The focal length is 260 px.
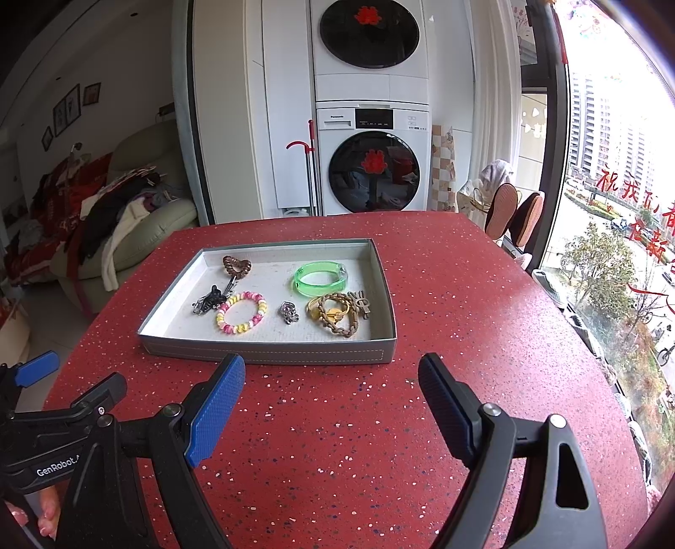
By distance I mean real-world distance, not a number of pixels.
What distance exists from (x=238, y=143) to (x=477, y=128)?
1.160 metres

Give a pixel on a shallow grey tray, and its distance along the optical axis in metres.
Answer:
(270, 353), 0.240 metres

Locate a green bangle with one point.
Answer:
(319,278)

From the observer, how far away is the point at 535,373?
0.684 ft

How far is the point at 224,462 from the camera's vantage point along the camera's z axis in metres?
0.167

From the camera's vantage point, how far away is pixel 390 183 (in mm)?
1300

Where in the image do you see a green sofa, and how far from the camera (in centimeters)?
[139,237], 86.8 centimeters

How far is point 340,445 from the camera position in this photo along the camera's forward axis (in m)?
0.183

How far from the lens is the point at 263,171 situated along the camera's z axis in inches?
45.69

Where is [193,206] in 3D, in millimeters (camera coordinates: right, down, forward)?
(-700, -418, 1149)

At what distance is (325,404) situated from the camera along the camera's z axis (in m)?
0.216

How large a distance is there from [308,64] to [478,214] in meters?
1.126

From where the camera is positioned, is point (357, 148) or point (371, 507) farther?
point (357, 148)

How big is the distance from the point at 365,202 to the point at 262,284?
1.151m

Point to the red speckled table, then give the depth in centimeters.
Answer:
(338, 444), 18.4 centimeters

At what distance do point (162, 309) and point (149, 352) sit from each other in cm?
6.3

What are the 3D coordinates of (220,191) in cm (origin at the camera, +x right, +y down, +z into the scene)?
(-52.7, -46.3, 110.0)

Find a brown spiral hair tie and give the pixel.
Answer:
(237, 266)

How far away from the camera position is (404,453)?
0.561ft

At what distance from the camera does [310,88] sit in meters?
1.045

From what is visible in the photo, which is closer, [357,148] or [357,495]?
[357,495]

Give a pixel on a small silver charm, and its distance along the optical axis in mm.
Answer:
(289, 313), 305 mm
